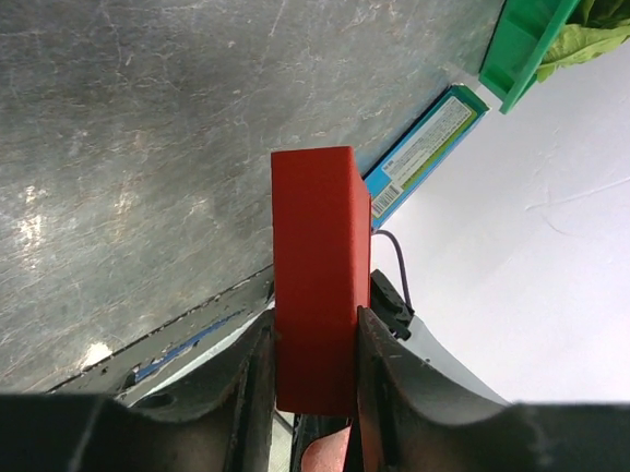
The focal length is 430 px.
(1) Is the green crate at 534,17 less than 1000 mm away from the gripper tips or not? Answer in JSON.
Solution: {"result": true}
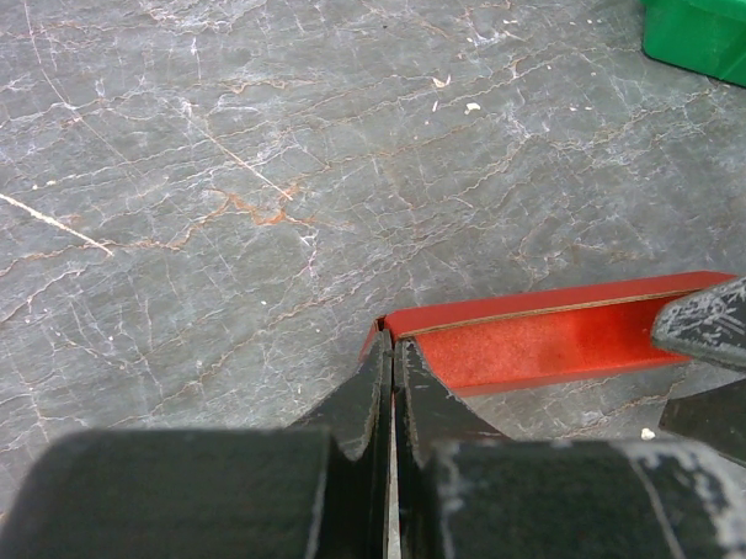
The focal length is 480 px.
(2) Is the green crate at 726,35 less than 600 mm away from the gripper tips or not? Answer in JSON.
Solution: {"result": true}
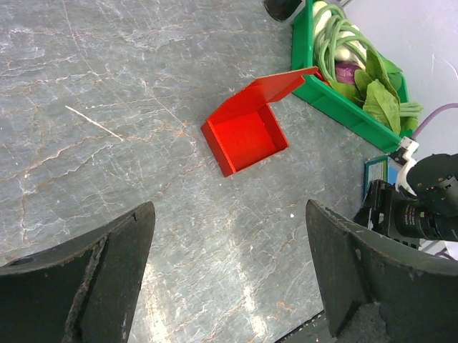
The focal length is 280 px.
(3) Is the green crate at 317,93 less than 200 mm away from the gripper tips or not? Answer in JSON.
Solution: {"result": false}
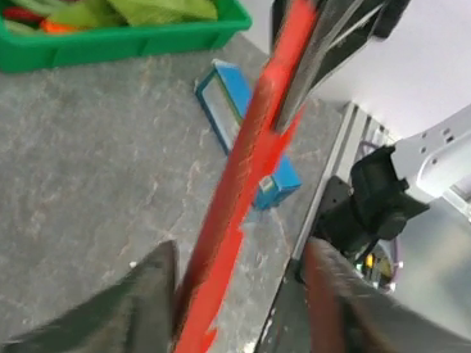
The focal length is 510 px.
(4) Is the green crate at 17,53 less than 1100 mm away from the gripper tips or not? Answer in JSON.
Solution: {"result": true}
